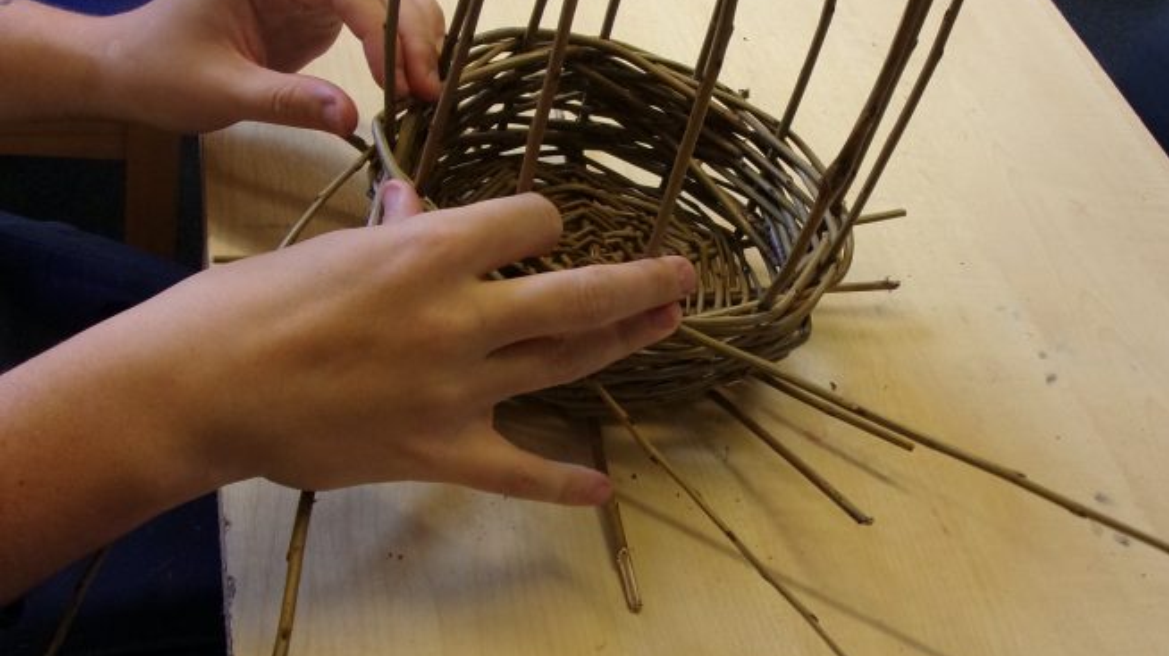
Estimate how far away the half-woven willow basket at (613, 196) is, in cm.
70.5
